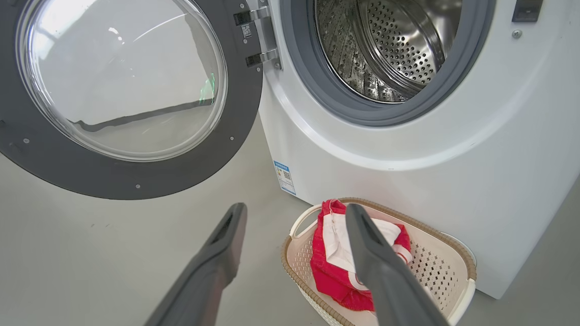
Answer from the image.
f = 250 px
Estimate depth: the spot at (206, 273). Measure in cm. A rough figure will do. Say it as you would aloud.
seven centimetres
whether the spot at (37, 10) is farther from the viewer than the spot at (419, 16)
no
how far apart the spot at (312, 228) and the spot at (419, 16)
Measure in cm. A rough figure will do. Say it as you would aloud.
fifty-seven centimetres
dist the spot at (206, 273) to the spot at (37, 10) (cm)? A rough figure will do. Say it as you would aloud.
forty-nine centimetres
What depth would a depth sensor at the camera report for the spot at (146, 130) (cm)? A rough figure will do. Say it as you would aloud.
forty-seven centimetres
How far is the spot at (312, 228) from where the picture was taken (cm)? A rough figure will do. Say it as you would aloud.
fifty-three centimetres
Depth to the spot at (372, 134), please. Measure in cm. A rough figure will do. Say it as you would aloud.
forty-eight centimetres
